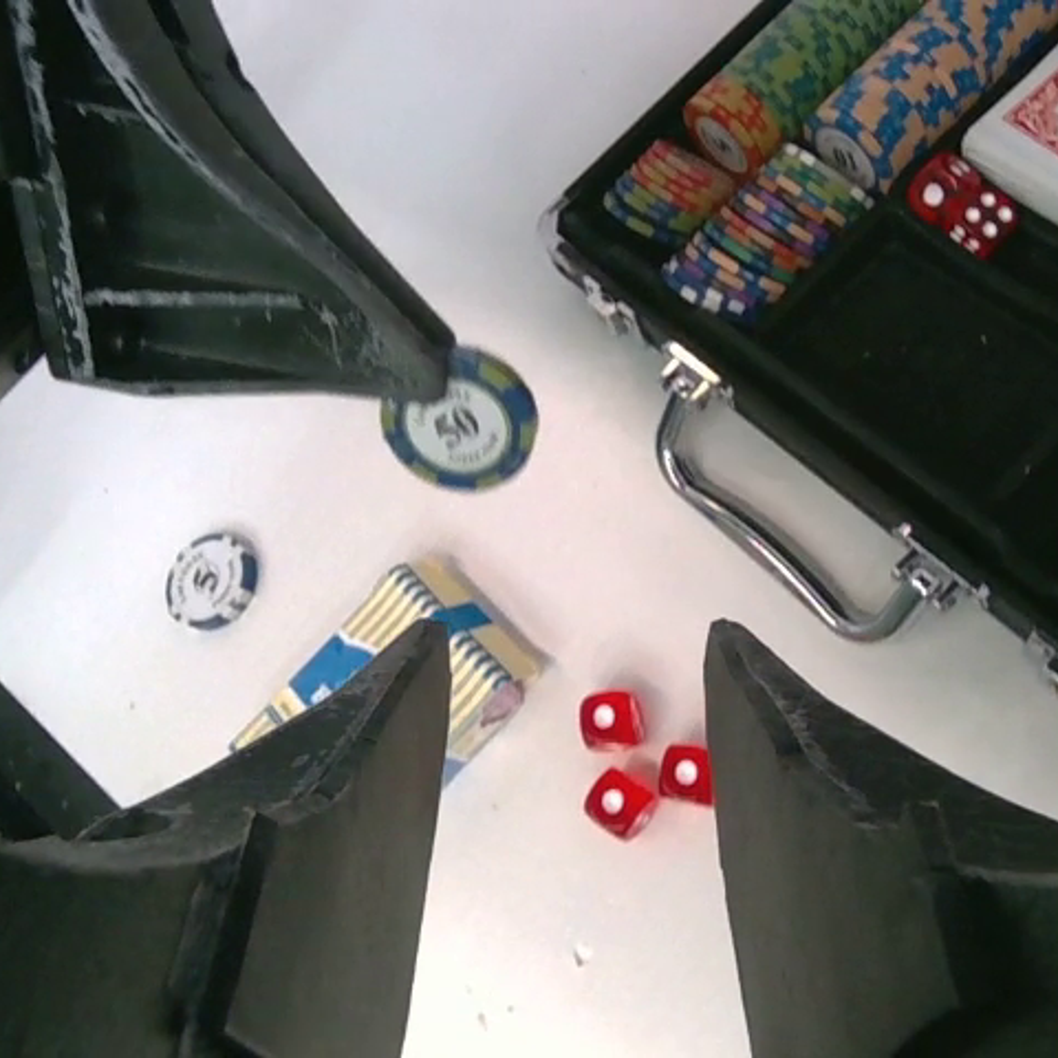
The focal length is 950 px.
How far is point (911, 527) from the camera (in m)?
0.28
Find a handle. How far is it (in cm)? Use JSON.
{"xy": [761, 536], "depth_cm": 32.7}
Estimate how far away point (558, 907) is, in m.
0.31
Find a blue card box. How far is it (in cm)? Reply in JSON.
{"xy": [474, 664], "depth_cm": 32.6}
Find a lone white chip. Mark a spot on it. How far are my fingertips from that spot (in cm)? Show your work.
Where the fingertips would meet: pixel (577, 637), depth ≈ 14.9 cm
Lone white chip: pixel (212, 580), depth ≈ 39.4 cm
Ahead = object depth − fingertip depth = 39.4 − 14.9 = 24.5 cm
Right of the fingertips ≈ -15.4 cm
Down from the fingertips ≈ 0.4 cm
Straight-line distance = √(ahead² + right² + down²) = √(24.5² + (-15.4)² + 0.4²) = 28.9 cm
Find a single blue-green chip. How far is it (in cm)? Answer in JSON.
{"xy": [461, 422], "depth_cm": 24.0}
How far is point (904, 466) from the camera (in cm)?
28.4
